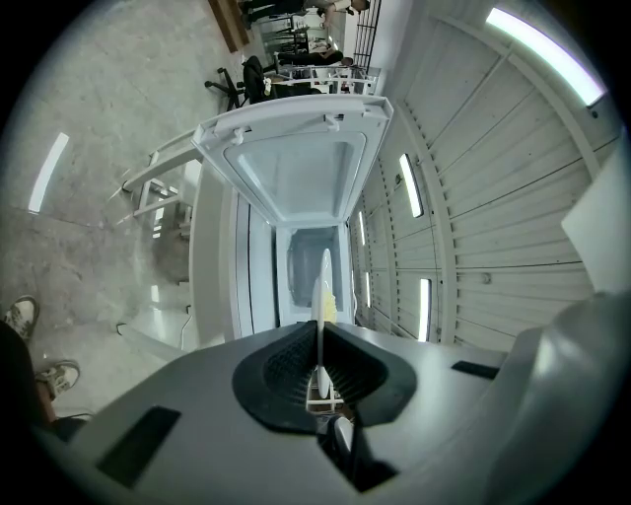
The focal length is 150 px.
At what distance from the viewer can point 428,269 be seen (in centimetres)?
222.1

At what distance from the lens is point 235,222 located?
265 mm

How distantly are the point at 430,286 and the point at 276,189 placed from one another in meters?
2.40

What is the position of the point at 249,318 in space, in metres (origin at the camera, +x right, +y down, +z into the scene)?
(-0.145, 0.148, 0.291)

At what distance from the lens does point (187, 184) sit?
0.45 m

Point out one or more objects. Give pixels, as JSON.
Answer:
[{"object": "plate", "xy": [323, 296]}]

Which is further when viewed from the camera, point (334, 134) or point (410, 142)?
point (410, 142)

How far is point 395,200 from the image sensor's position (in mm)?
3157

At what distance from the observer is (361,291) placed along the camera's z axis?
4.68 metres

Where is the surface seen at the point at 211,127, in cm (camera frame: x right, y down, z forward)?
(-12.9, -15.0, 12.9)

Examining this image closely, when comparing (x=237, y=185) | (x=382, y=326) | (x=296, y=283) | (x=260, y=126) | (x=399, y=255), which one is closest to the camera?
(x=260, y=126)

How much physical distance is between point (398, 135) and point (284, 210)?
11.320 feet

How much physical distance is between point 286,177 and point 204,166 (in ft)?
1.20

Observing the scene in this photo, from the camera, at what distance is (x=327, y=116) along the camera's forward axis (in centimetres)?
12.6

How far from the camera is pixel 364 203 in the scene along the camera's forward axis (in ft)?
15.53

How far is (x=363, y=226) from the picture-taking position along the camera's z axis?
185.02 inches

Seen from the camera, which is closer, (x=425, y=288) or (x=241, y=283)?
(x=241, y=283)

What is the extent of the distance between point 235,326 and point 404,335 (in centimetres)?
368.5
